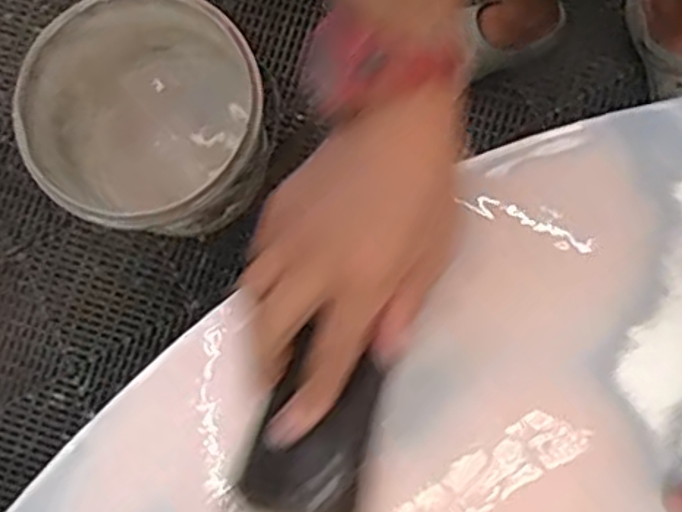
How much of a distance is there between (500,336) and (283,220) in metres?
0.133

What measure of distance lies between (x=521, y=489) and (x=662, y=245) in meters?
0.155

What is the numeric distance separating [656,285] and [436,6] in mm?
197

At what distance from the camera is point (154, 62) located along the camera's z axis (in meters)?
1.193

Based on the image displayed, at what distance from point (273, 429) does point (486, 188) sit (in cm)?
19.6

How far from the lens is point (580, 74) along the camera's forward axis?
1304mm

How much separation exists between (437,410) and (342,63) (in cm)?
18.8

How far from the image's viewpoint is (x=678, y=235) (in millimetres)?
473

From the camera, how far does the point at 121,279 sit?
1.274 meters

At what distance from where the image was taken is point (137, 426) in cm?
50.1

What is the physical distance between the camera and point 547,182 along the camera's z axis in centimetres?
51.5

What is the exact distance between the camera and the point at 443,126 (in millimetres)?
420

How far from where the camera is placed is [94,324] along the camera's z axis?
4.154ft

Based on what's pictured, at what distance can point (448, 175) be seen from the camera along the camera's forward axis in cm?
42.8

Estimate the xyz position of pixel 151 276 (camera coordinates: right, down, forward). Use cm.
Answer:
(-28.7, 2.9, 127.0)

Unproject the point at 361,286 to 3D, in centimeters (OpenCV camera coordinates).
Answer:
(1.0, 1.4, 41.7)

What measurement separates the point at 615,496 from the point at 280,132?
37.22 inches

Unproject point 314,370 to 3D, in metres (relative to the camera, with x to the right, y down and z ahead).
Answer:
(-0.014, 0.057, 0.434)
